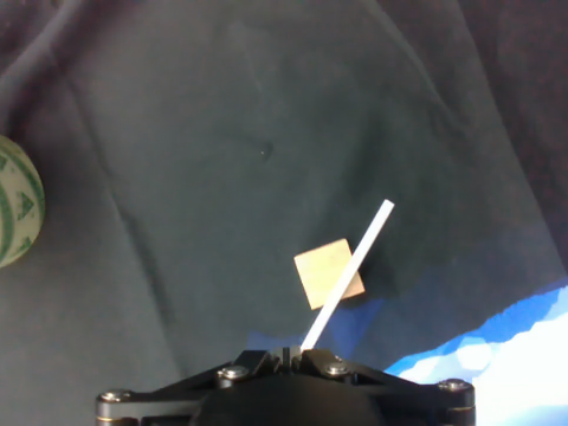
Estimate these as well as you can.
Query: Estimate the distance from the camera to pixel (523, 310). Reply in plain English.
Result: Looking through the camera, pixel (523, 310) is about 29.6 cm away.
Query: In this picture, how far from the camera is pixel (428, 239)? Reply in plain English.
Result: The photo places pixel (428, 239) at a depth of 30.3 cm.
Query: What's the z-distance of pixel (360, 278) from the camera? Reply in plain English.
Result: The distance between the lens and pixel (360, 278) is 28.0 cm.
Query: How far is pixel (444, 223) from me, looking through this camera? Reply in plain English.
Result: Looking through the camera, pixel (444, 223) is about 30.3 cm away.
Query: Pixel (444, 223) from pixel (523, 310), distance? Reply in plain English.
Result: The distance separating pixel (444, 223) and pixel (523, 310) is roughly 6.4 cm.
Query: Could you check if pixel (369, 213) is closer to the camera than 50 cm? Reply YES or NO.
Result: YES
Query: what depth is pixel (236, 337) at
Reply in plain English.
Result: In camera coordinates, pixel (236, 337) has a depth of 31.2 cm.
